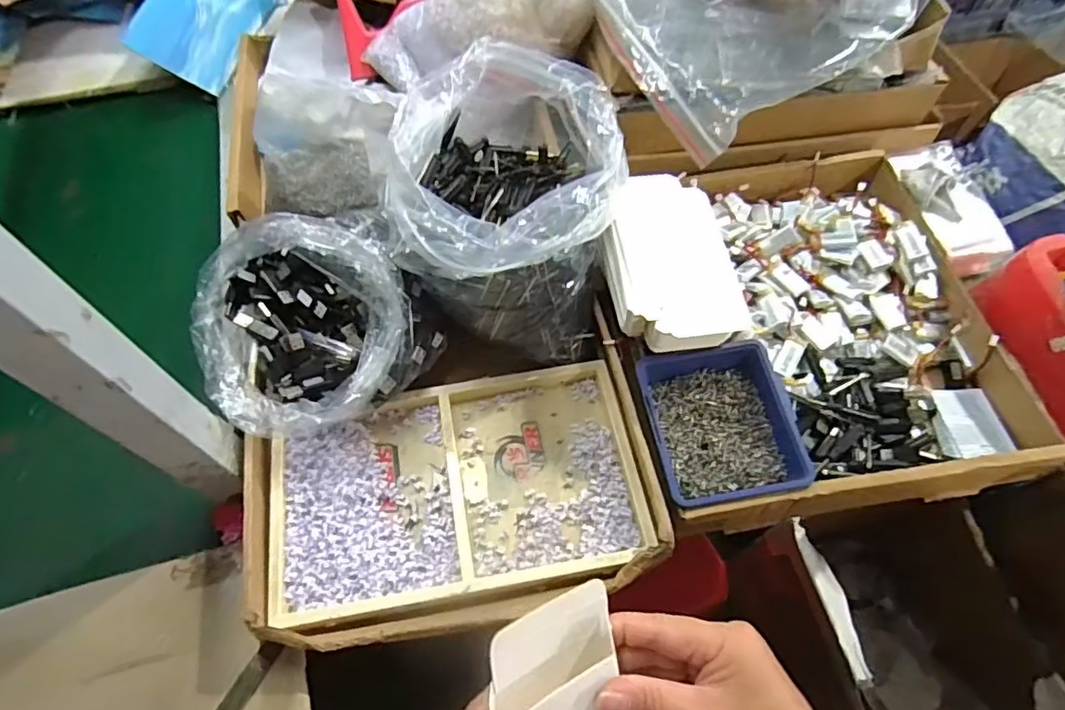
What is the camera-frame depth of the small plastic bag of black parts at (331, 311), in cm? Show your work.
Opposite edges: (191, 334), (444, 334)
True size across the view ≈ 22.9 cm
Size in pixels = 444 - 191 = 253 px
Focal length ≈ 590 px
Depth = focal length × true size / size in pixels = 590 × 22.9 / 253 = 53.4 cm
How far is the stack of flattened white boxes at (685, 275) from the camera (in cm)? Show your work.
Opposite edges: (672, 175), (672, 352)
True size across the view ≈ 16.0 cm
Size in pixels = 352 - 175 = 177 px
Depth = focal length × true size / size in pixels = 590 × 16.0 / 177 = 53.3 cm
